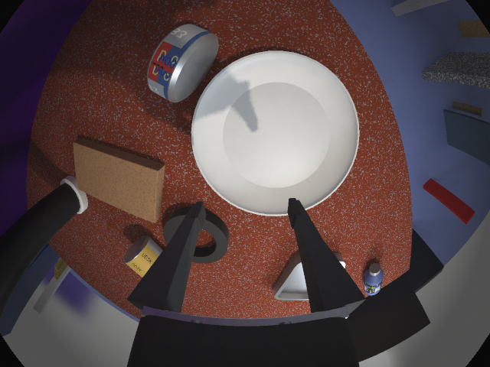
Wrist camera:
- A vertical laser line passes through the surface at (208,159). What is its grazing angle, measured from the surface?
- 63 degrees
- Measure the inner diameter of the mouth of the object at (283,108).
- 8.4 inches
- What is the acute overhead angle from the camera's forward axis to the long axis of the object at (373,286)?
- 30 degrees
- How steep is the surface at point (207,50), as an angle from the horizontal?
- 90 degrees
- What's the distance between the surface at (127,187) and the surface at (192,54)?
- 8.5 inches
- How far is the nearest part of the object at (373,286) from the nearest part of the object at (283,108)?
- 10.8 inches
